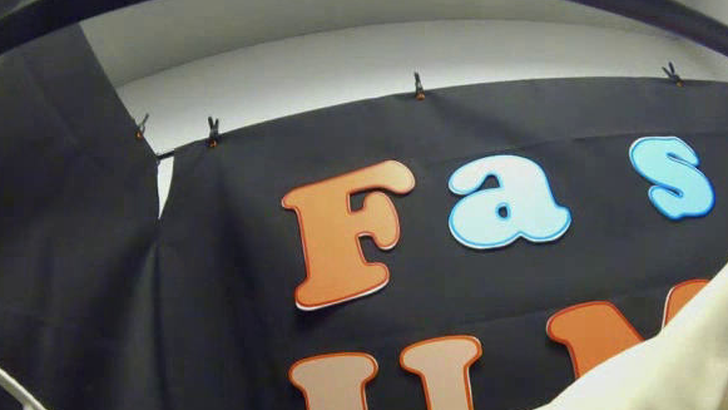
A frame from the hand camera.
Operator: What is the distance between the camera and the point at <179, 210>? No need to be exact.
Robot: Around 91 cm.
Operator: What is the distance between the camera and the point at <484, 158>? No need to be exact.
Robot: Around 75 cm.
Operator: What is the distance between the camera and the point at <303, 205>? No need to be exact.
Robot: Around 82 cm.
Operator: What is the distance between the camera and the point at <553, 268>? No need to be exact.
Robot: Around 57 cm.
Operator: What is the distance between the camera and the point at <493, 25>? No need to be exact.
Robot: Around 160 cm.
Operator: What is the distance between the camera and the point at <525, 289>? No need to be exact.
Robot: Around 57 cm.
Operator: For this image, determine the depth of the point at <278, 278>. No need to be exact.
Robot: Approximately 73 cm.
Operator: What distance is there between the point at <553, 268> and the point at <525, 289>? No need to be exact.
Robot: Somewhere around 6 cm.
